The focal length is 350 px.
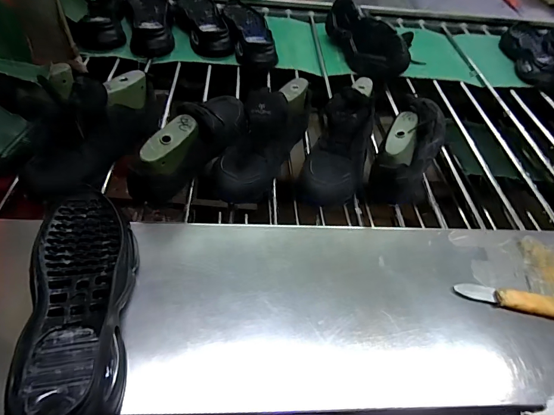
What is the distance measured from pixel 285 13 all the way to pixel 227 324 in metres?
0.95

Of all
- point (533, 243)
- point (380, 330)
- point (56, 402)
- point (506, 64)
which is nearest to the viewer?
point (56, 402)

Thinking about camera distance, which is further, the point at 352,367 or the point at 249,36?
the point at 249,36

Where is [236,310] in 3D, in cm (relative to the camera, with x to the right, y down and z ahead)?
(-5.1, 12.6, 42.3)

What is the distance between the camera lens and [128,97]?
21.58 inches

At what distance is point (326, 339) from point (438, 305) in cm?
15.9

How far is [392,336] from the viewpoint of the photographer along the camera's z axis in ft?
1.39

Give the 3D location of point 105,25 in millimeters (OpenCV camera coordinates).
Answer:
(-396, -419, 774)

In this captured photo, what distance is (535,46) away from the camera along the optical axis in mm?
1016

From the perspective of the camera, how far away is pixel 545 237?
0.55 meters

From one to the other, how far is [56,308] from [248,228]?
0.25 m

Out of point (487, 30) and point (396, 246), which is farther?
point (487, 30)

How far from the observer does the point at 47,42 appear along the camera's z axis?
2.094 feet

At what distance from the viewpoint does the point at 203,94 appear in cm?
74.6

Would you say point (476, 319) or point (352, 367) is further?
point (476, 319)

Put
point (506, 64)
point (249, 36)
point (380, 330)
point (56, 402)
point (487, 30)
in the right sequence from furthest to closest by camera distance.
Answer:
point (487, 30)
point (506, 64)
point (249, 36)
point (380, 330)
point (56, 402)

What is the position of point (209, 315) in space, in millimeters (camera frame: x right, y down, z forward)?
(-82, 130, 417)

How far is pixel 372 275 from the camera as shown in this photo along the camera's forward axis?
476 mm

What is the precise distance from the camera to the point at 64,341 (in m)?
0.35

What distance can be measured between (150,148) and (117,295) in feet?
0.64

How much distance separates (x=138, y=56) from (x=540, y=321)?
35.41 inches

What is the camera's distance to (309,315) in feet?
1.40

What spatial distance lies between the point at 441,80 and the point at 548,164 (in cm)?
31.6
